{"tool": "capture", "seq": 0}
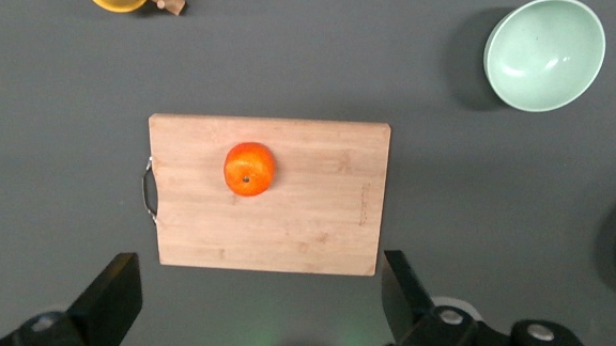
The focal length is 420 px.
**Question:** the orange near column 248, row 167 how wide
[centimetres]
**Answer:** 6.8 centimetres

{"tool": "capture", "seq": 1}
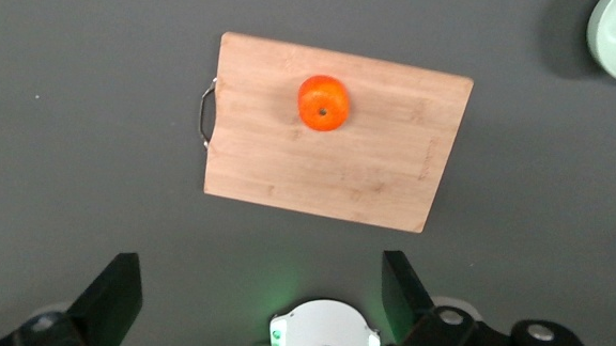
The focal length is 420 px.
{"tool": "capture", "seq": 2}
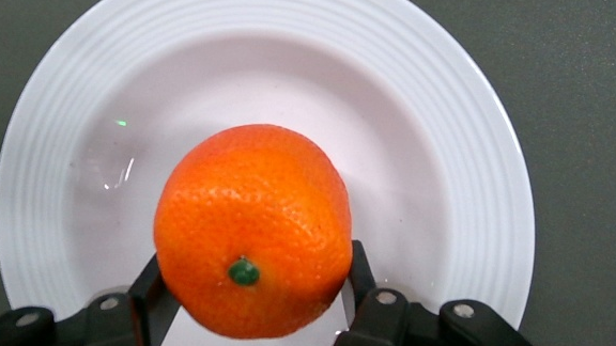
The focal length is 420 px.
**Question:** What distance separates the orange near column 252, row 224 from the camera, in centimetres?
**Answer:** 11.4 centimetres

